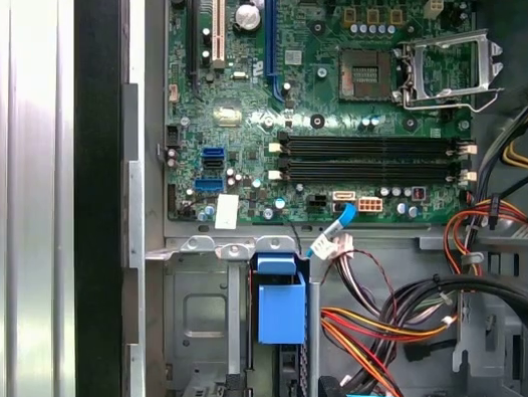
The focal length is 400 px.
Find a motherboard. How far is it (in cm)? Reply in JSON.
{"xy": [290, 117], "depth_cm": 31.4}
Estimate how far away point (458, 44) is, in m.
0.31
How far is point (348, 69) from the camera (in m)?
0.31
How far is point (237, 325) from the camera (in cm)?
17.9
